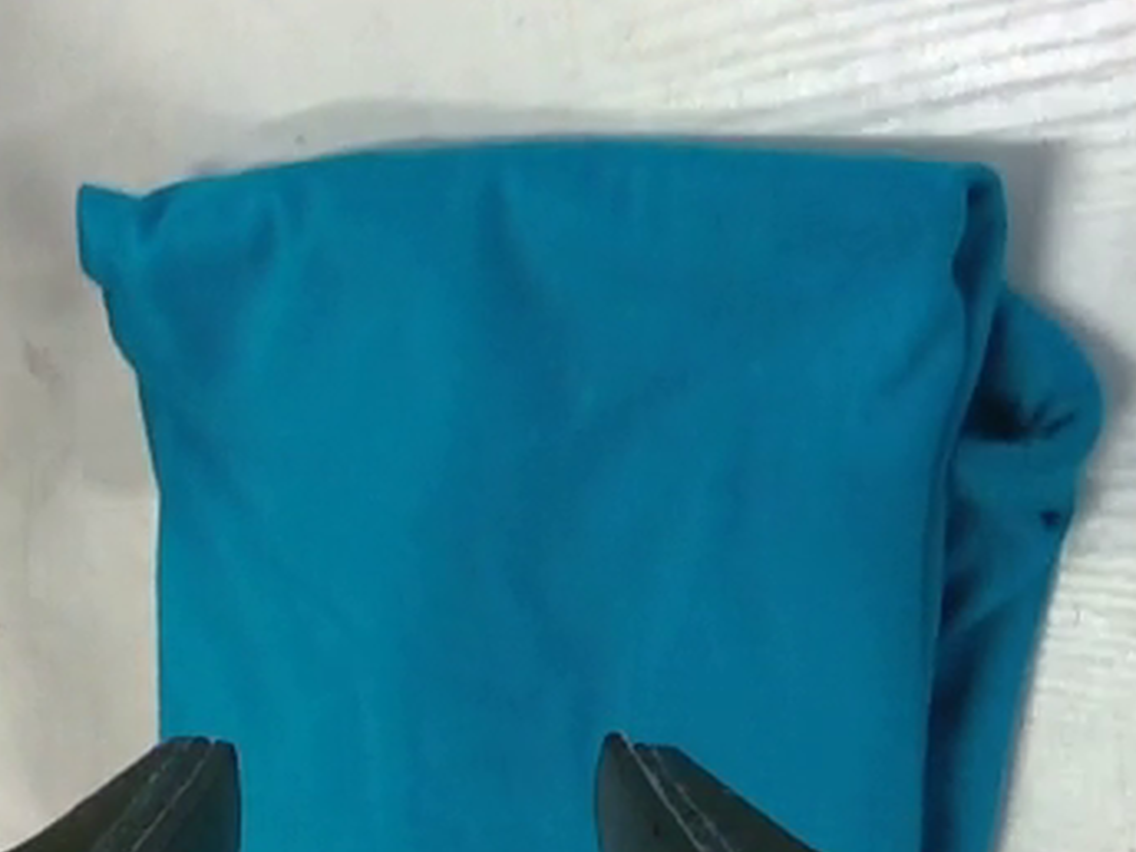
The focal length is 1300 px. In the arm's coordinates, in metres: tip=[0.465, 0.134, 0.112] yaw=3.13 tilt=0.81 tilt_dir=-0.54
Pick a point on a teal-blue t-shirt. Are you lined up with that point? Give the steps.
Teal-blue t-shirt: at (563, 520)
Going straight down, the gripper lands at: (794, 507)
Offset right in the image ~ -0.048 m
Offset up in the image ~ -0.020 m
Image right, in the arm's axes = (cos(yaw), sin(yaw)) = (cos(3.13), sin(3.13)) = (-1.000, 0.012)
Image up, in the arm's axes = (-sin(yaw), cos(yaw)) = (-0.012, -1.000)
Move = offset right * image right + offset up * image up = -0.048 * (-1.000, 0.012) + (-0.020) * (-0.012, -1.000) = (0.048, 0.019) m
Target = tip + move = (0.465, 0.134) + (0.048, 0.019) = (0.513, 0.153) m
Length of the move = sqrt(0.048**2 + 0.019**2) = 0.052 m
Lined up (within 0.02 m)? 0.052 >= 0.02, so no
